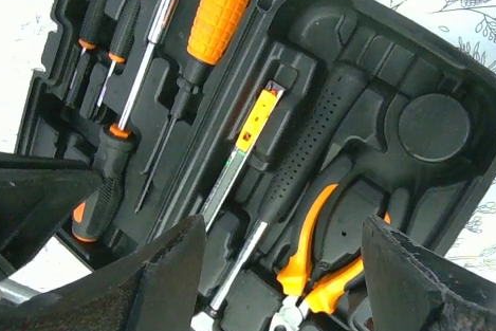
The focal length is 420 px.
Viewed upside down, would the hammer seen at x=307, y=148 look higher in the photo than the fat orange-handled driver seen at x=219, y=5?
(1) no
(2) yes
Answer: 2
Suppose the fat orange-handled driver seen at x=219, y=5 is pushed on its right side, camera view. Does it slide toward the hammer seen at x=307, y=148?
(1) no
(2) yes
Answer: 1
